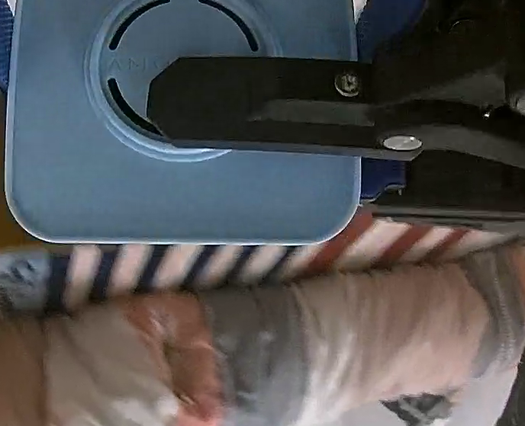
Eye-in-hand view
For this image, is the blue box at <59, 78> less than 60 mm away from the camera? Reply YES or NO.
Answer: NO
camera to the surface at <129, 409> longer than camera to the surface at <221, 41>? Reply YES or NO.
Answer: YES
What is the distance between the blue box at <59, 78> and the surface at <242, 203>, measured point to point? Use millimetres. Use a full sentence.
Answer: In the real scene, the blue box at <59, 78> and the surface at <242, 203> are separated by 48 mm, point to point.
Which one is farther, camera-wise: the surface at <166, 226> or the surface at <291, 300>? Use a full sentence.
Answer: In terms of distance to the camera, between the surface at <166, 226> and the surface at <291, 300> the larger belongs to the surface at <291, 300>.
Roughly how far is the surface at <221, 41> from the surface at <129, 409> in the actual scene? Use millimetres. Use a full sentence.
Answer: The surface at <221, 41> and the surface at <129, 409> are 544 mm apart.
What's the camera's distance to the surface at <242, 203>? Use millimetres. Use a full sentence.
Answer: The distance between the lens and the surface at <242, 203> is 102 mm.
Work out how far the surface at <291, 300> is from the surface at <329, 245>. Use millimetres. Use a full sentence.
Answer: Going straight from the surface at <291, 300> to the surface at <329, 245> covers 106 mm.
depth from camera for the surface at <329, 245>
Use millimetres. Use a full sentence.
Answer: From where the picture was taken, the surface at <329, 245> is about 739 mm away.
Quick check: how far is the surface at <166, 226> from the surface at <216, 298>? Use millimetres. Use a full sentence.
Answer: The distance separating the surface at <166, 226> and the surface at <216, 298> is roughly 631 mm.
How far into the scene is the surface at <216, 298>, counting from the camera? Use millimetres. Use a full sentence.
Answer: From the viewpoint of this photo, the surface at <216, 298> is 715 mm away.
